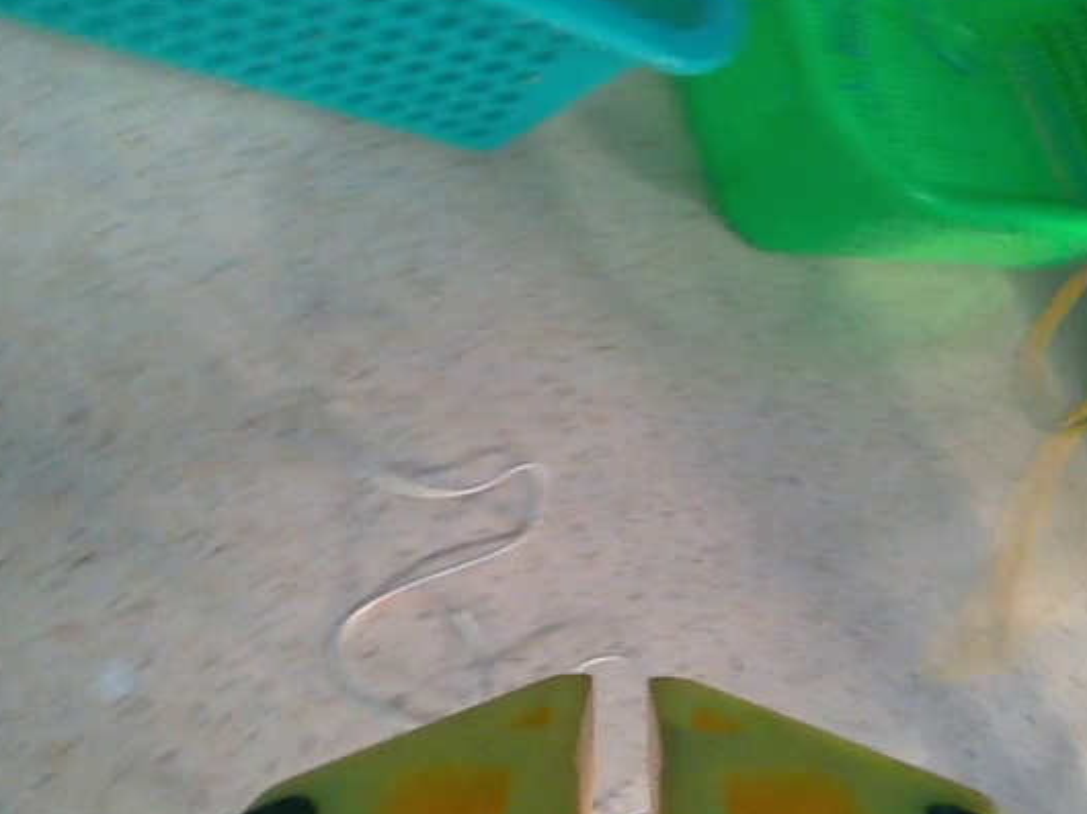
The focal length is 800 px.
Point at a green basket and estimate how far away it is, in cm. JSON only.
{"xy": [934, 99], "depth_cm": 51.4}
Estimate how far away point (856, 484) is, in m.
0.365
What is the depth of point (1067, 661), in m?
0.405
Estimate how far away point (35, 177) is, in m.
0.226
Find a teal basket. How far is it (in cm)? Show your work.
Location: (456, 39)
Opposite edges: (99, 42), (737, 42)
Apparent size = 737 - 99 = 638 px
Real size ~ 19.5 cm
Depth = focal length * real size / apparent size = 800 * 19.5 / 638 = 24.5 cm
